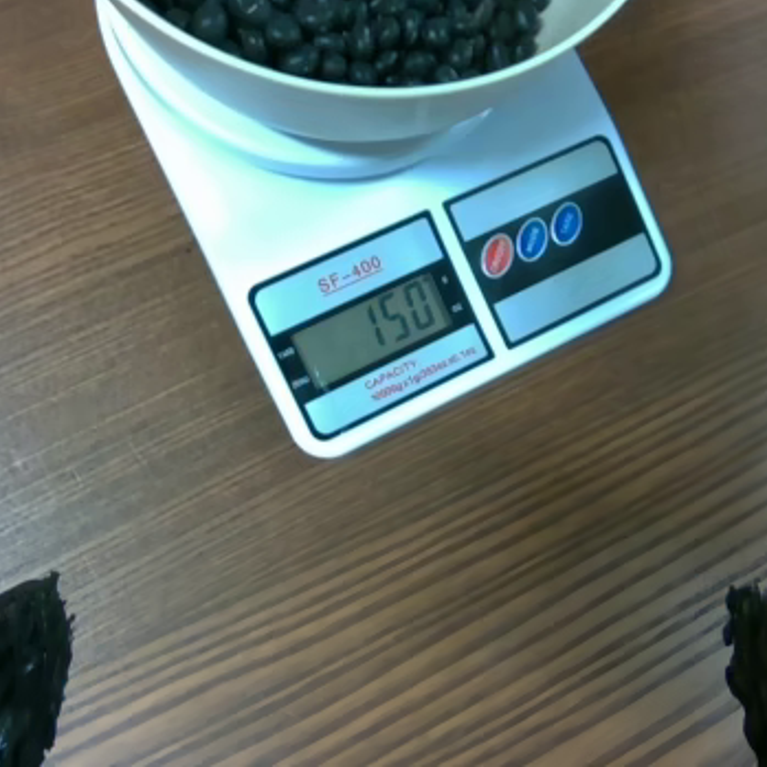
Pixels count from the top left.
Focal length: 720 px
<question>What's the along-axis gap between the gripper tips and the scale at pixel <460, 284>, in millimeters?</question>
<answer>About 164 millimeters.</answer>
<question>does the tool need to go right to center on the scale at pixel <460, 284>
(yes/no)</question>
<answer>Yes.</answer>
